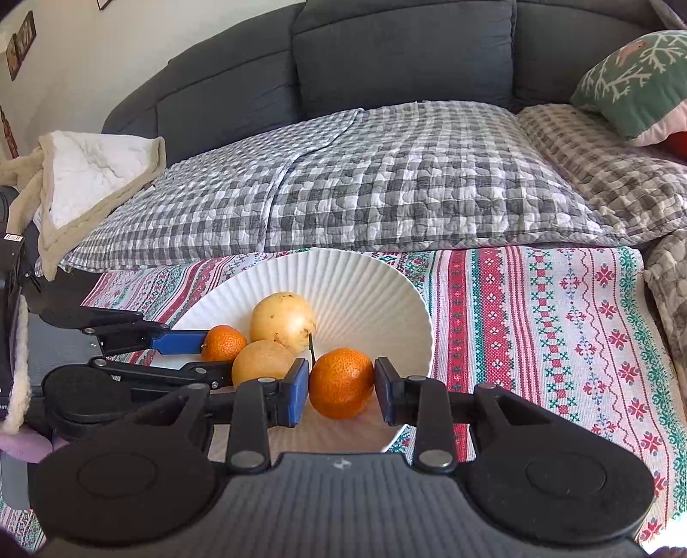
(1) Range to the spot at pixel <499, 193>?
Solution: roughly 26.1 cm
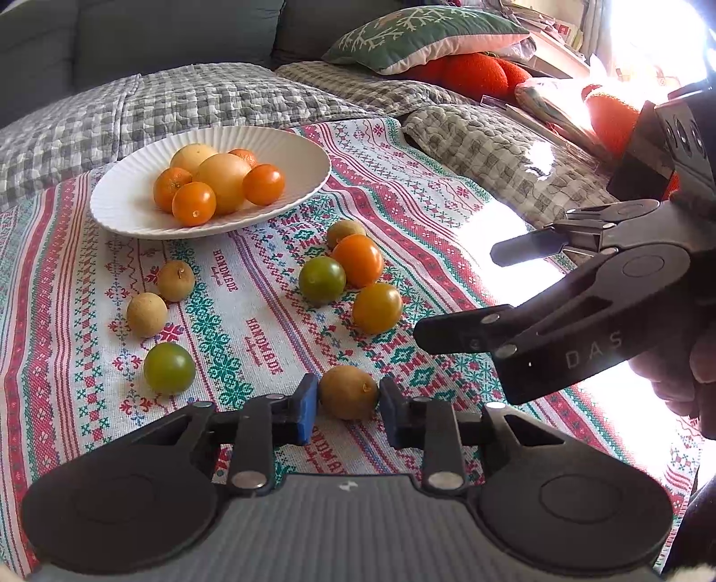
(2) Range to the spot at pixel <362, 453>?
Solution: roughly 14.9 cm
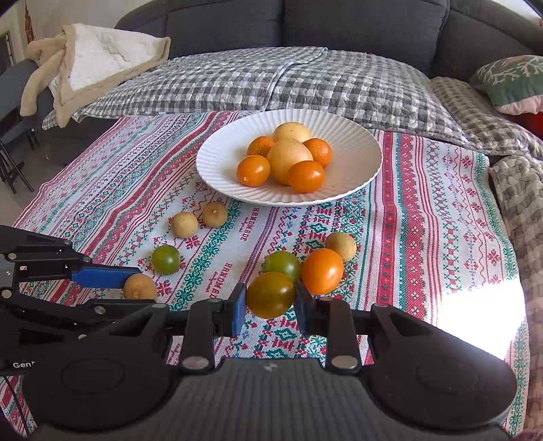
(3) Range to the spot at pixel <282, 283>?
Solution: roughly 13.8 cm
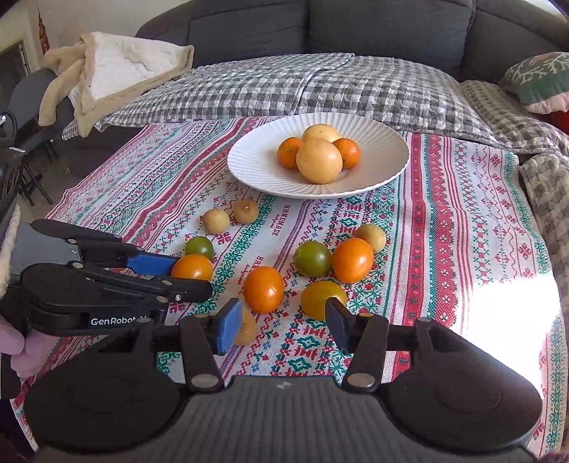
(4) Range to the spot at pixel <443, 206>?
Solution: roughly 23.5 cm
